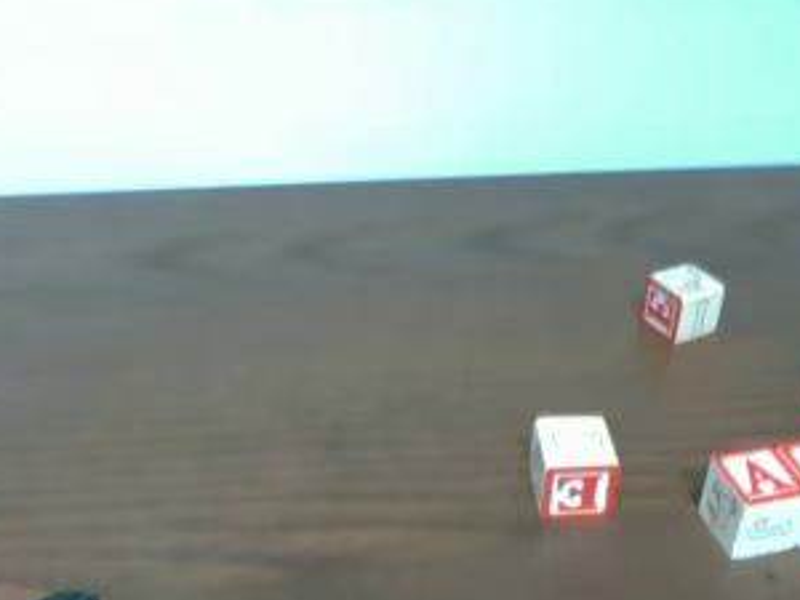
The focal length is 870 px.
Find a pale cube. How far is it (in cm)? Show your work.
Pixel: (684, 292)
Edges: (675, 343), (690, 265)
Apparent span = sqrt((690 - 675)^2 + (343 - 265)^2) = 79 px
Physical span: about 4.4 cm
Distance = focal length * physical span / apparent span = 870 * 4.4 / 79 = 48.5 cm
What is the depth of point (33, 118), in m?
0.577
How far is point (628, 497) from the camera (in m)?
0.367
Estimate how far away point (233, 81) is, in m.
0.594
